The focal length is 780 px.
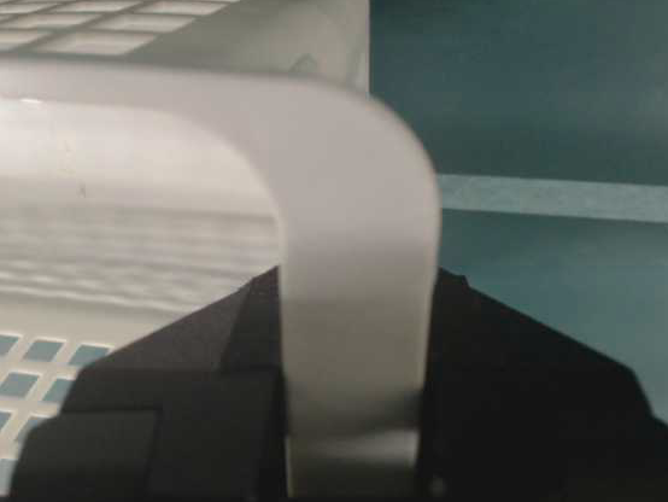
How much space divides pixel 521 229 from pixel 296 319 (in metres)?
0.148

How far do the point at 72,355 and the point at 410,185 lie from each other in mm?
174

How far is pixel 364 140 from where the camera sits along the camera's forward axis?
0.087 metres

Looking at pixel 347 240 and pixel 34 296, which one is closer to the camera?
pixel 347 240

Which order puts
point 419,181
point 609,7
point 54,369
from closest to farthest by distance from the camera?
point 419,181
point 609,7
point 54,369

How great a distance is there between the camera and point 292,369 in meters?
0.101

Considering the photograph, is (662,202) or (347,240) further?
(662,202)

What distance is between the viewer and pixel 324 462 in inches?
4.24

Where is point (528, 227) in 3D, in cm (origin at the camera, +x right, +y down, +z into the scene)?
(5.7, -0.7, 23.2)

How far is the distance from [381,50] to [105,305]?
4.55 inches

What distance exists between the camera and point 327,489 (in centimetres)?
11.0

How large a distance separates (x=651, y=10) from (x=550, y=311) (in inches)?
3.73

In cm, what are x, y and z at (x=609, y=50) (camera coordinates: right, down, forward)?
(7.0, -5.1, 20.0)

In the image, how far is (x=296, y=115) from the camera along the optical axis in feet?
0.282

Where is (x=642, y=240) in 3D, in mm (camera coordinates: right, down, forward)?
(89, -3, 227)

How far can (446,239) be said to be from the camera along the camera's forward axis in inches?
9.43

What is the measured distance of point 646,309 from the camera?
239mm

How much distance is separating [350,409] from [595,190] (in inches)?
5.61

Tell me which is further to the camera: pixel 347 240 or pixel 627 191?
pixel 627 191

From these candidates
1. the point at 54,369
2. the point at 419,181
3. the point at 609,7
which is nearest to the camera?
the point at 419,181

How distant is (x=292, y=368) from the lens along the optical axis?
0.101 m

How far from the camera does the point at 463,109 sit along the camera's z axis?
0.216m

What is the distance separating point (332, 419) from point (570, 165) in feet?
0.459
